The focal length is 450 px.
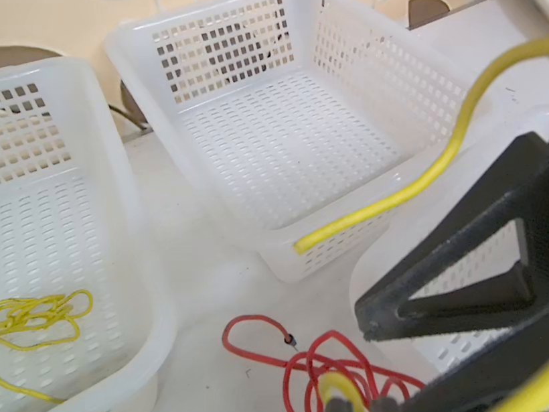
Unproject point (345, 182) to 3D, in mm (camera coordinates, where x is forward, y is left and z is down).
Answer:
(452, -75, -23)

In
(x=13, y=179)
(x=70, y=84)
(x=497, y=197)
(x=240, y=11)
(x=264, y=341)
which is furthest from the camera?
(x=240, y=11)

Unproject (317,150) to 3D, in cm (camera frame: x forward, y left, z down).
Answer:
(49.0, -5.1, -5.8)

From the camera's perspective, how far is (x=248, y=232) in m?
0.294

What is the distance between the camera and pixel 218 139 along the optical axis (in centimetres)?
52.0

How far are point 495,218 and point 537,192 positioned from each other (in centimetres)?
1.4

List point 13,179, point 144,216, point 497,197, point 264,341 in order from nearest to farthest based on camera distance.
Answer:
1. point 497,197
2. point 144,216
3. point 264,341
4. point 13,179

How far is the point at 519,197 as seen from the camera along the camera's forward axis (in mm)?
120

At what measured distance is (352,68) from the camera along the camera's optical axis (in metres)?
0.521

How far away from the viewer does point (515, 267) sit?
0.480ft

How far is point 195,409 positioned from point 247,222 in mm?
131

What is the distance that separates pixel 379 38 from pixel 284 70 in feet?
0.530

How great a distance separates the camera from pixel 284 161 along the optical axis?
0.483m

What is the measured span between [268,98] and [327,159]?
133 mm

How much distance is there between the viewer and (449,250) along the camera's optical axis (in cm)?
12.7

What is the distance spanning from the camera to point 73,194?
0.489 metres

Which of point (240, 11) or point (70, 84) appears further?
point (240, 11)

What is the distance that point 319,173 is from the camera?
18.27 inches

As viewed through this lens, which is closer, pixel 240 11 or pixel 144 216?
pixel 144 216

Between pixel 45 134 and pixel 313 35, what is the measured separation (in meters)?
0.315

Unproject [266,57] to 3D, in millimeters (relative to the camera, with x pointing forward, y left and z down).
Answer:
(583, 6, -182)

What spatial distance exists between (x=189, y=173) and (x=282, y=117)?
0.733ft

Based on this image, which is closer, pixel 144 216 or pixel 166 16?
pixel 144 216
